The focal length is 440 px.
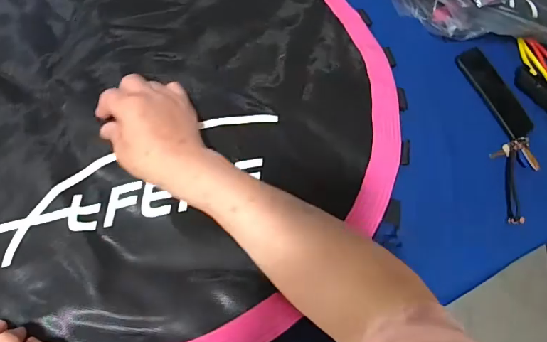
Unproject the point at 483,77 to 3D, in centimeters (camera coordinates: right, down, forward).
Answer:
(36.1, -15.8, 67.2)

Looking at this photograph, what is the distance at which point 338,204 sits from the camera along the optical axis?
0.51 meters

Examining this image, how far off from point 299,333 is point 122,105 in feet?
1.10

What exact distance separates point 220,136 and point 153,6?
0.752ft

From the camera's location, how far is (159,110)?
0.41 metres

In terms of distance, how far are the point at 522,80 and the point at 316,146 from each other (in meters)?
0.46

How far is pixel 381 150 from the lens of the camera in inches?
21.18

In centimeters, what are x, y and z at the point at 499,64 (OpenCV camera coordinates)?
(41.5, -18.9, 69.9)

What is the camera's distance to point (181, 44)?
559 mm

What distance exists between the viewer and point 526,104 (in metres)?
0.68

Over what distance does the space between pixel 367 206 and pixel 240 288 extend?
181 mm

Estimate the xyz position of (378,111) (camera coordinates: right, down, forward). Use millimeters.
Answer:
(139, -76, 558)

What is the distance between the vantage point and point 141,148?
0.40 meters

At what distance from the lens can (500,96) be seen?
2.178 ft

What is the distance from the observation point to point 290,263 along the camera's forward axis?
37.3 cm

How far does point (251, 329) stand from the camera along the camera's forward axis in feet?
1.34
